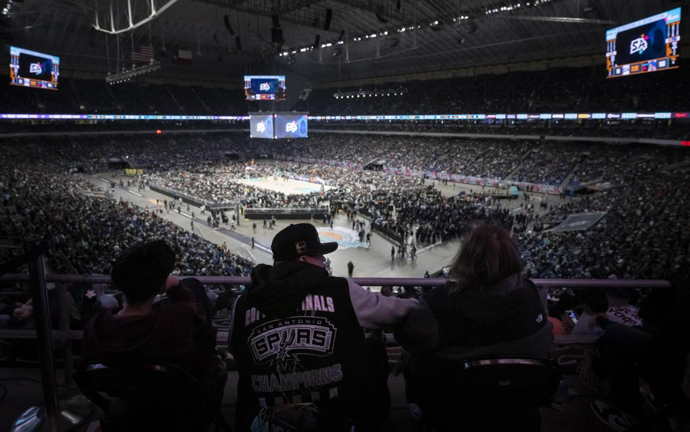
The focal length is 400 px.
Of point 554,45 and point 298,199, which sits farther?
point 554,45

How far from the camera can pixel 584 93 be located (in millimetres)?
39531

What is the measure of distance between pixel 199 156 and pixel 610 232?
5101 cm

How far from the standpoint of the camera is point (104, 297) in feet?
14.8

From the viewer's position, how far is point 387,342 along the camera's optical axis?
3188 mm

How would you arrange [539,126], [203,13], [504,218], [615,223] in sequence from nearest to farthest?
[615,223], [504,218], [203,13], [539,126]

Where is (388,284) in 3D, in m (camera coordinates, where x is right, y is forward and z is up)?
(0.30, 2.78, -0.47)

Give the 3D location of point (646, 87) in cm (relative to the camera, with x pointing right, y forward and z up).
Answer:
(2671, 3538, 1136)

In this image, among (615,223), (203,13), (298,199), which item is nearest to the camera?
(615,223)

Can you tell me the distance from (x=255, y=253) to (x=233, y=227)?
208 inches

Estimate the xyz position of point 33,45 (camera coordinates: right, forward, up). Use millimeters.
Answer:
(-30962, 39688, 16901)

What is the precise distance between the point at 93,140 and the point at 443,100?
147 ft

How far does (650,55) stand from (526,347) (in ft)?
92.0

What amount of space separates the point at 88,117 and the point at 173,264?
57.9 m

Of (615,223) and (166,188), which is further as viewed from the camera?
(166,188)

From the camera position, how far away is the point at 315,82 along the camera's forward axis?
69.9m

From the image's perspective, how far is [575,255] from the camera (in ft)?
44.6

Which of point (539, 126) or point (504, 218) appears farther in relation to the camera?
point (539, 126)

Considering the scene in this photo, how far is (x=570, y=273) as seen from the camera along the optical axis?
468 inches

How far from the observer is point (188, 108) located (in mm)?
60750

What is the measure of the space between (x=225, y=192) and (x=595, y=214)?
23.7 meters

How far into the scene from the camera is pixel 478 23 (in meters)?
35.1

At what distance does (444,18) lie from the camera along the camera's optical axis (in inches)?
1211
